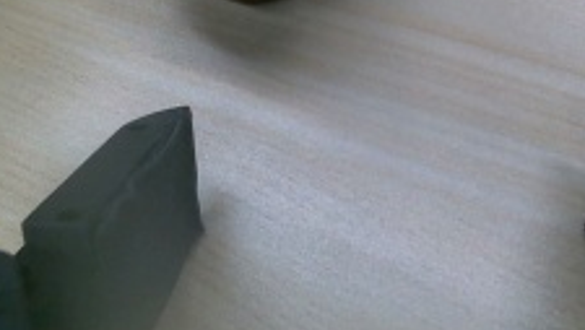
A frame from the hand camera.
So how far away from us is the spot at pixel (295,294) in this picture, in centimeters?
10.3 centimeters or so.
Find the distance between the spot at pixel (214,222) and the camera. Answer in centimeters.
The depth is 10.9 centimeters.
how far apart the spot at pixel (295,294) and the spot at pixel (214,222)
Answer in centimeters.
That's roughly 2.0 centimeters.
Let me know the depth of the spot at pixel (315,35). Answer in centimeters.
I'd estimate 12.4 centimeters.
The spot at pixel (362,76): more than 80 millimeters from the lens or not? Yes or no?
yes
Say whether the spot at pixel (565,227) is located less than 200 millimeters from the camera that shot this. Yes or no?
yes
